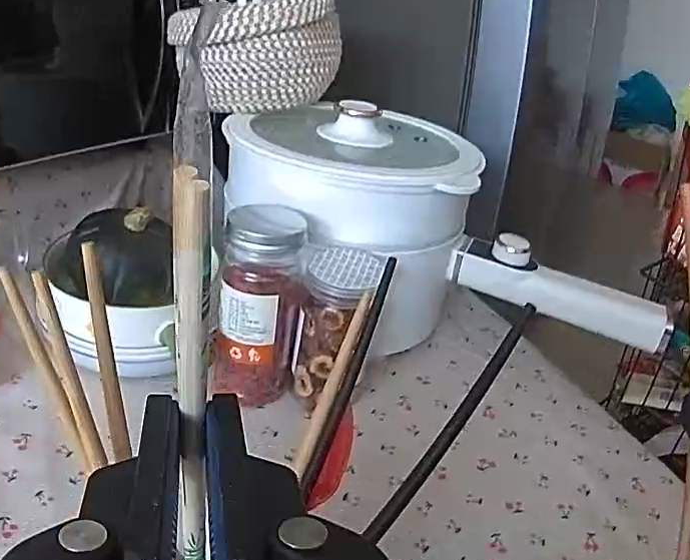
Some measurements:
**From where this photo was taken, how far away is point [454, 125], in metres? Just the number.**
0.768

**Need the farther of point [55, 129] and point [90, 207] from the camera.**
point [90, 207]

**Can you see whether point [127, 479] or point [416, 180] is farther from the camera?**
point [416, 180]

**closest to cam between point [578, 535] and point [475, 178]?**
point [578, 535]

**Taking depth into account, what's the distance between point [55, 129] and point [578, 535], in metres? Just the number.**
0.603

